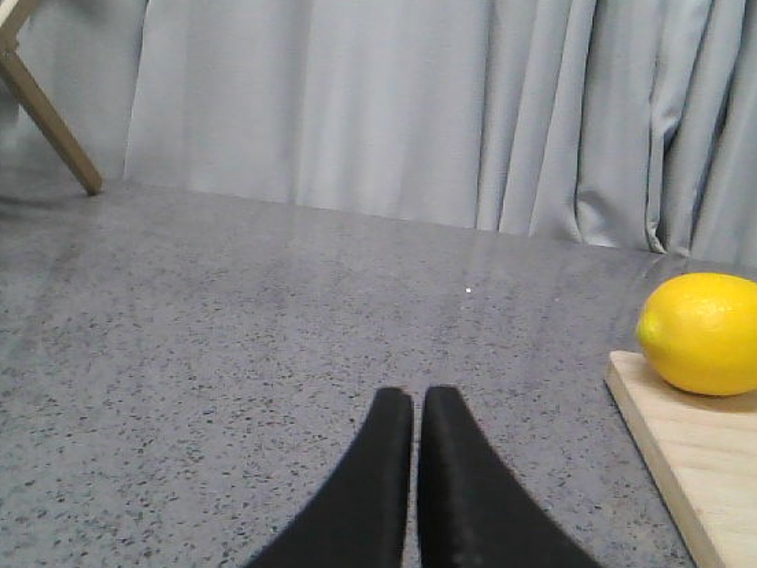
**Question:** How far left/right, up/down and in/out from the fingertips is the board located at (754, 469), in centimeters? Roughly is fine. Positive means right and down and forward.
**Answer:** [15, 13, 15]

**Question:** Along the tool's pointing axis, how far past the tip is the lemon, in centimeters? Roughly is fine.
**Answer:** 20

**Question:** side-to-side offset of the lemon from fingertips
Answer in centimeters. Roughly is fine. Use signs: + is right.
**Answer:** 15

